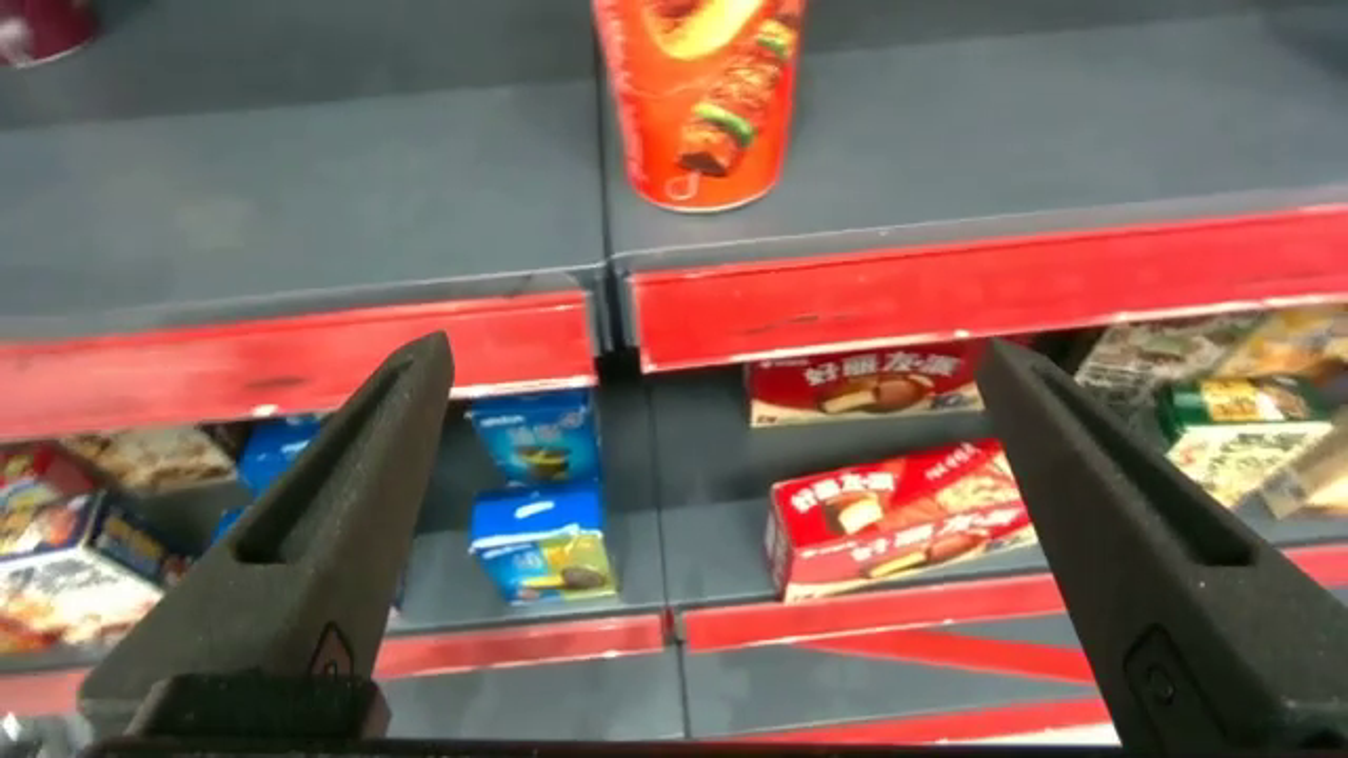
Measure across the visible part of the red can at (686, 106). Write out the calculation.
True span ≈ 6.8 cm
Edge pixels: (618, 106), (790, 106)
Apparent span = 790 - 618 = 172 px
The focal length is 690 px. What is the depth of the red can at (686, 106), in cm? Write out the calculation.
Distance = focal length × true span / apparent span = 690 × 6.8 / 172 = 27.3 cm
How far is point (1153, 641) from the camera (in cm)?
7.8
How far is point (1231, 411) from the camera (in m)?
0.507
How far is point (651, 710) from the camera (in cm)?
80.8
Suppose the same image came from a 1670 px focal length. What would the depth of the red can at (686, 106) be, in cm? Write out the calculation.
Distance = focal length × true span / apparent span = 1670 × 6.8 / 172 = 66.0 cm
